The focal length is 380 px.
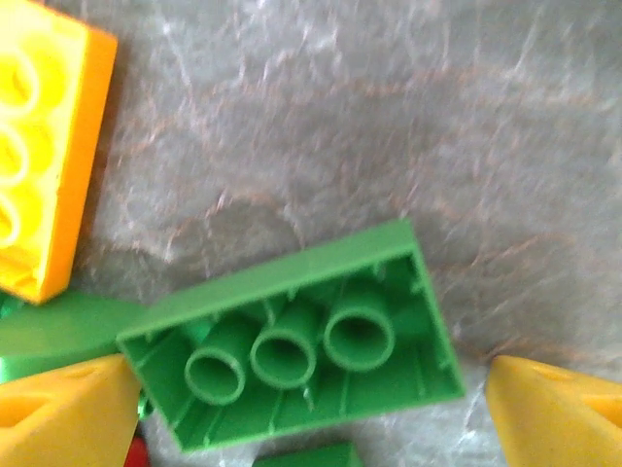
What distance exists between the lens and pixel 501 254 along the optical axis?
0.276ft

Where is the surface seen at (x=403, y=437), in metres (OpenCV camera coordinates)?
(0.024, 0.056, 0.102)

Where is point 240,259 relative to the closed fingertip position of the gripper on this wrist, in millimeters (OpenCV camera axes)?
(-19, -28, 1)

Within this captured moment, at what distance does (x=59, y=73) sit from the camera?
7.8cm

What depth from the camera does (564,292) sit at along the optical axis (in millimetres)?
84

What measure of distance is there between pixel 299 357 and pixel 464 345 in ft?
0.13

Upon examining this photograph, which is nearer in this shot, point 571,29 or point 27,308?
point 571,29

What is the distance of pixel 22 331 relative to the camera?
0.09 m

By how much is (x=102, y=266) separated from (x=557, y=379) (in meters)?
0.11

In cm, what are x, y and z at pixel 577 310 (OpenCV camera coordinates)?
(5.9, 1.8, 8.5)

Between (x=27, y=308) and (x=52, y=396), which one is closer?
(x=52, y=396)

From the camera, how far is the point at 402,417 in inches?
3.96

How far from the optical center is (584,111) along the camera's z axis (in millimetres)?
73

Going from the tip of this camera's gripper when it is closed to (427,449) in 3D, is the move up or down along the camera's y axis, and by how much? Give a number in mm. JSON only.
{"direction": "down", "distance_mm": 24}

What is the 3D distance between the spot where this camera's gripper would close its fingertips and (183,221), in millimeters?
50

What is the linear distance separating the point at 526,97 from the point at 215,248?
76 millimetres

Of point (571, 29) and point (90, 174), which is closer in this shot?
point (571, 29)

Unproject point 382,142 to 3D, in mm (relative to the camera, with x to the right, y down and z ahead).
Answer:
(14, -19, 81)

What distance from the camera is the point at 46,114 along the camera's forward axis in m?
0.08

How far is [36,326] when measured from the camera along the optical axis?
0.295 ft

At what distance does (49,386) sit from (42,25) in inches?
2.79

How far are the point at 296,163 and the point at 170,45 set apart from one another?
3.7 cm

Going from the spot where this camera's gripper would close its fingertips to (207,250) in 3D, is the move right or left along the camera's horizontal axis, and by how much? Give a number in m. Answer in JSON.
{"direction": "left", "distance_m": 0.027}

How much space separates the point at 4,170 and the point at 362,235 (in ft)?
0.27

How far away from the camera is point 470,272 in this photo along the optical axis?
0.283 ft
